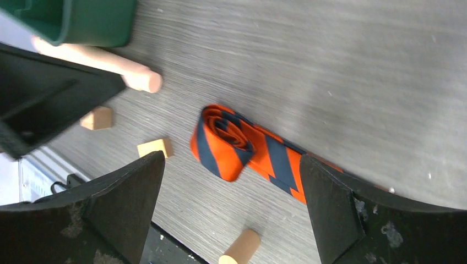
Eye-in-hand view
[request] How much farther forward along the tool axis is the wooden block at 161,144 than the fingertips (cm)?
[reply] 9.8 cm
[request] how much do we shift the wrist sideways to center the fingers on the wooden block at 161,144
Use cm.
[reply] 9.1 cm to the left
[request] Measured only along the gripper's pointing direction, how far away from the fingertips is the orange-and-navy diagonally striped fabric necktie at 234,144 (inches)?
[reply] 2.2 in
